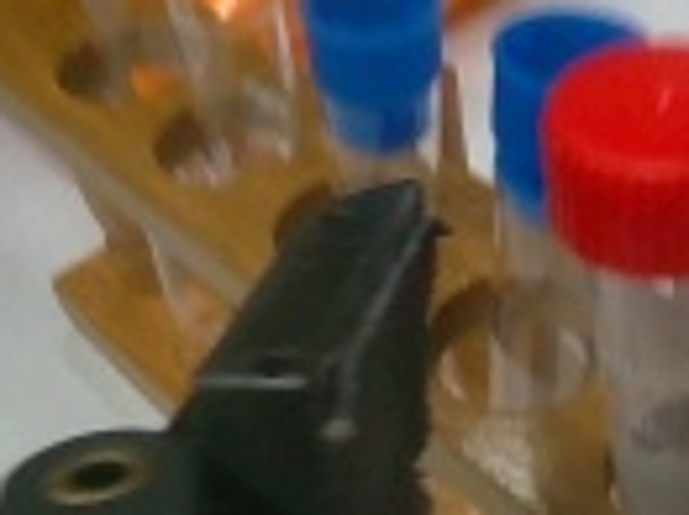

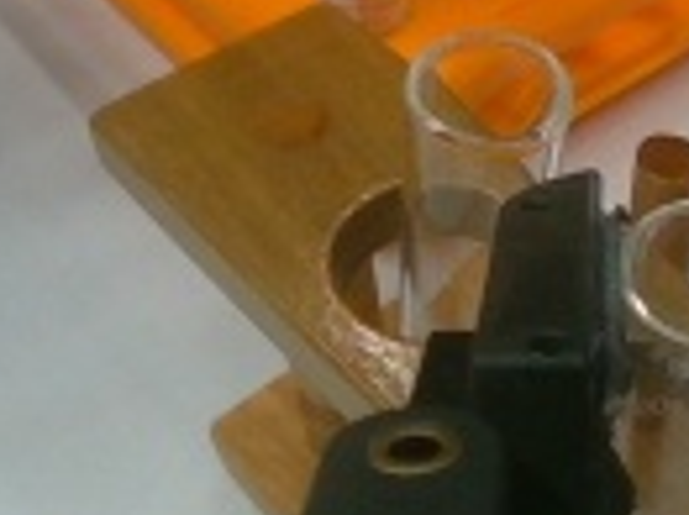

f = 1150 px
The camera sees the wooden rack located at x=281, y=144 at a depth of 13.7 cm.
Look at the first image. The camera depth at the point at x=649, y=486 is 11.0 cm.
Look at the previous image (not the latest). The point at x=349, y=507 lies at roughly 7.7 cm from the camera.
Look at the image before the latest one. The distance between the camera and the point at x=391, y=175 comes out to 14.1 cm.
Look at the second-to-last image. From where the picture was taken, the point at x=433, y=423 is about 13.2 cm away.
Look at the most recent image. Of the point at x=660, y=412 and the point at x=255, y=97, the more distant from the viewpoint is the point at x=255, y=97.
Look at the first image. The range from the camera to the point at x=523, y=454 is 12.6 cm.
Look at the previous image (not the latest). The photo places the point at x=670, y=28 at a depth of 31.9 cm.
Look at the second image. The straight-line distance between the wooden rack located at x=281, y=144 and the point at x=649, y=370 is 6.8 cm.
